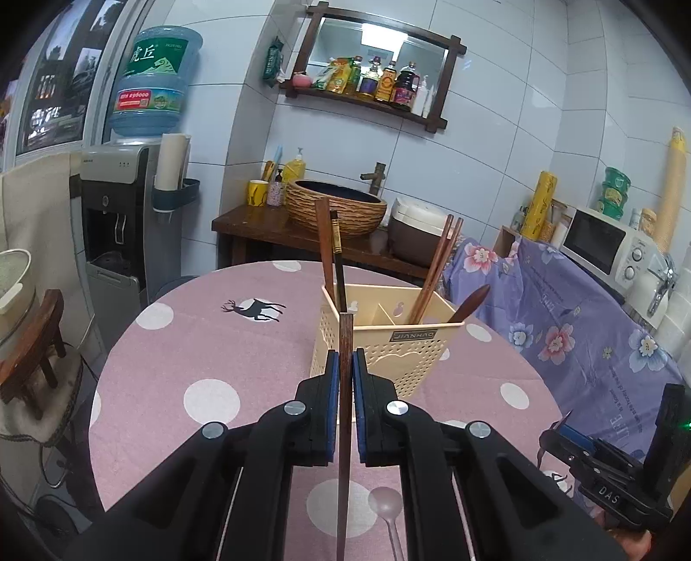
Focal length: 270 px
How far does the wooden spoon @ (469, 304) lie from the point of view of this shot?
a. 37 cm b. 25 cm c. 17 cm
b
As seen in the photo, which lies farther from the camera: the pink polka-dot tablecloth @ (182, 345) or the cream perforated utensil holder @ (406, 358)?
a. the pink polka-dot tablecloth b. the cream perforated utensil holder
a
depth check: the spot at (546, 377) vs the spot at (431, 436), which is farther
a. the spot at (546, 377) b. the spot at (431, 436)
a
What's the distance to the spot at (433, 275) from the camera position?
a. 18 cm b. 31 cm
b
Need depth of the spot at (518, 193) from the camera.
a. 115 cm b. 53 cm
a
